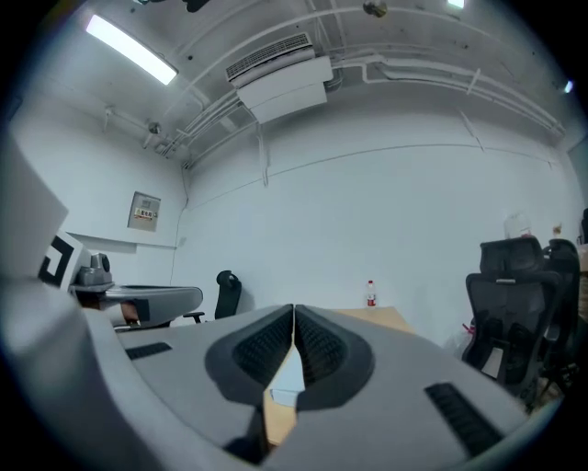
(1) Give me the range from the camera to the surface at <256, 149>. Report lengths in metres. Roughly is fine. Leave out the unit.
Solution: 1.61
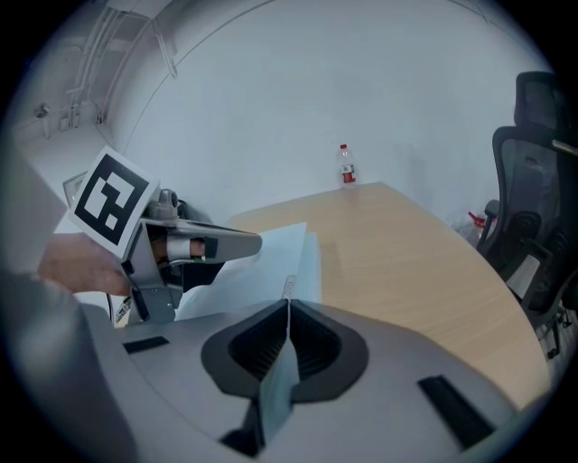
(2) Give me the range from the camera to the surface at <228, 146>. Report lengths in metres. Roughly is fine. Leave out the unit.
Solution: 0.73
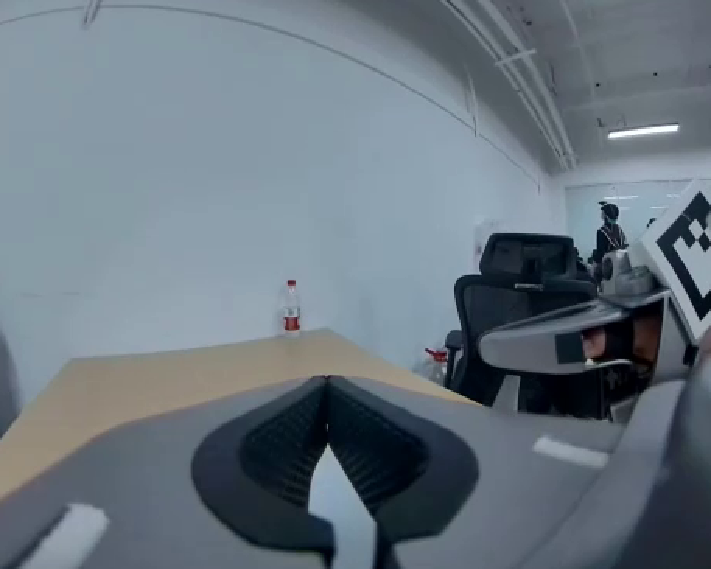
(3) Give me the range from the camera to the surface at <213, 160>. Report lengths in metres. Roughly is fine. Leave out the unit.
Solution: 0.66
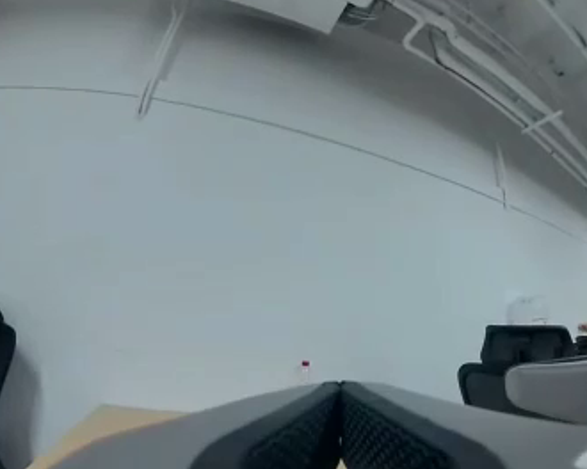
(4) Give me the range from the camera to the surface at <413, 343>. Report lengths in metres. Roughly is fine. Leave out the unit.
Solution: 1.30
